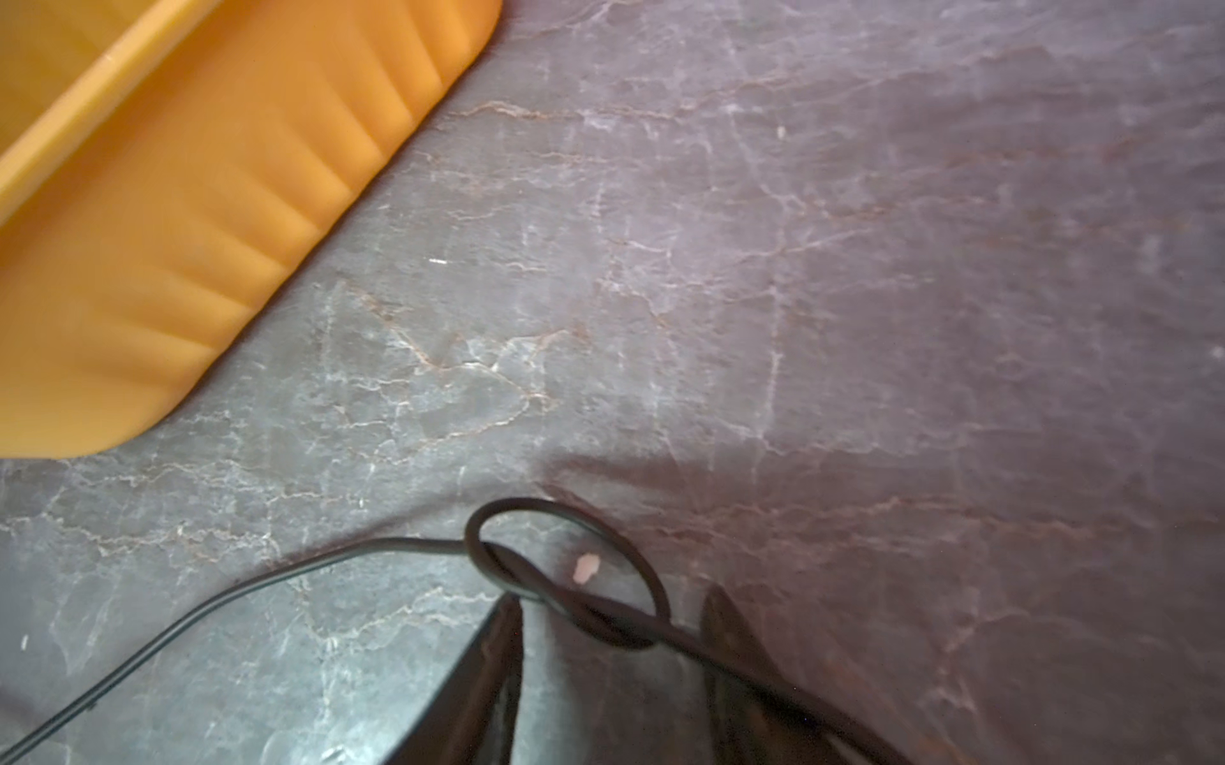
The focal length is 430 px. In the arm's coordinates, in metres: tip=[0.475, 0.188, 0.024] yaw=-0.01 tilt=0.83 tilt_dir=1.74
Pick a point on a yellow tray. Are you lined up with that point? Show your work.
Yellow tray: pixel (201, 125)
Where the gripper would land, going straight down: (605, 612)
Error right in the picture ≈ -0.084 m
Error up in the picture ≈ 0.100 m
Picture right, in the arm's axes = (cos(yaw), sin(yaw)) = (cos(-0.01), sin(-0.01)) = (1.000, -0.010)
Picture up, in the arm's axes = (-sin(yaw), cos(yaw)) = (0.010, 1.000)
Move = error right × picture right + error up × picture up = -0.084 × (1.000, -0.010) + 0.100 × (0.010, 1.000) = (-0.083, 0.101) m
New position = tip + move = (0.475, 0.188) + (-0.083, 0.101) = (0.392, 0.289) m
Distance to move = √((-0.083)² + 0.101²) = 0.131 m
Lined up (within 0.02 m)? 0.131 ≥ 0.02, so no
